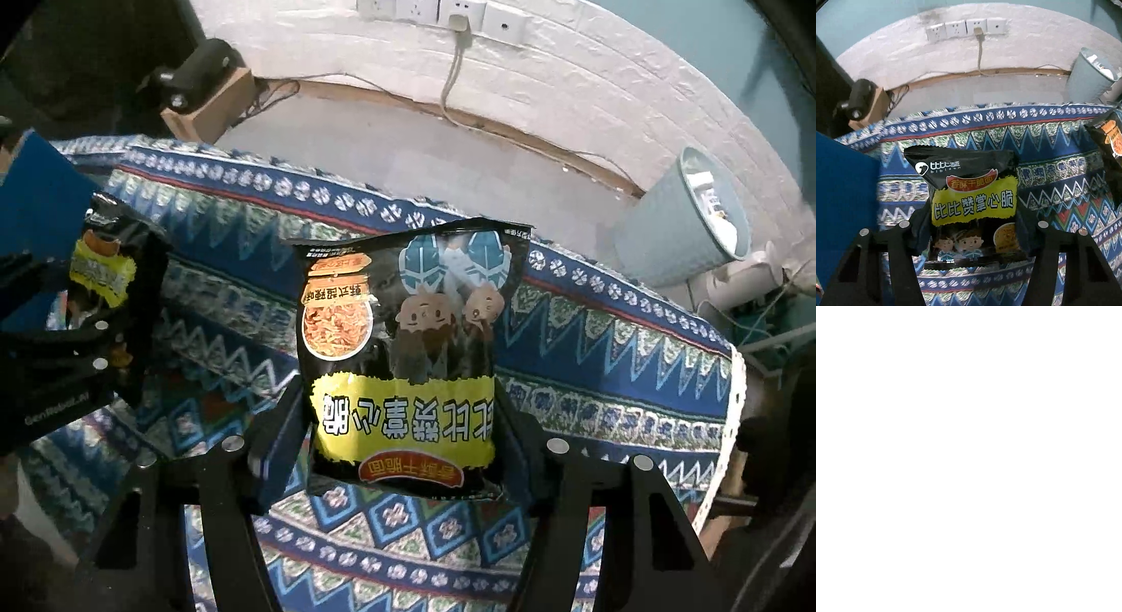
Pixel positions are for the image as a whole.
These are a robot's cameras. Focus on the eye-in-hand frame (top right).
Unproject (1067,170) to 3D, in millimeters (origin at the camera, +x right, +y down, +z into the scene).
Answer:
(132, 22, 161)

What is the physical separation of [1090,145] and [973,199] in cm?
19.7

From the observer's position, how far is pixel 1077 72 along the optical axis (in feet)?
1.565

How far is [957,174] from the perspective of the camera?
0.092 m

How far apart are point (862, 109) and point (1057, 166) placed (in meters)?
0.767

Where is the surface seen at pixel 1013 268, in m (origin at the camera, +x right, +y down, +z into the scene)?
(0.055, 0.144, 0.130)

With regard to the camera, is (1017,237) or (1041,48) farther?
(1041,48)

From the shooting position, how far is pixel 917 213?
0.273 ft

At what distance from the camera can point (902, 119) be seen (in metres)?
0.181

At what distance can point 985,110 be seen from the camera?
0.176 meters

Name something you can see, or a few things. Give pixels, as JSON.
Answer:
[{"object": "blue cardboard box", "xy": [837, 188]}]

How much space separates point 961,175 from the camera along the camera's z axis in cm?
9.2

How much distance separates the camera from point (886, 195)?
0.151 m

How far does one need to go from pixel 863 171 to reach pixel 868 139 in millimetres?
81

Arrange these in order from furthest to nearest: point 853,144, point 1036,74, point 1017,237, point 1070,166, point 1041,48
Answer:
point 1036,74
point 1041,48
point 853,144
point 1070,166
point 1017,237

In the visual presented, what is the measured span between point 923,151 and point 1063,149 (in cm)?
17.4

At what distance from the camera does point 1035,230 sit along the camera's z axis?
0.220ft

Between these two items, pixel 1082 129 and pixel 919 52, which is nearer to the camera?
pixel 1082 129
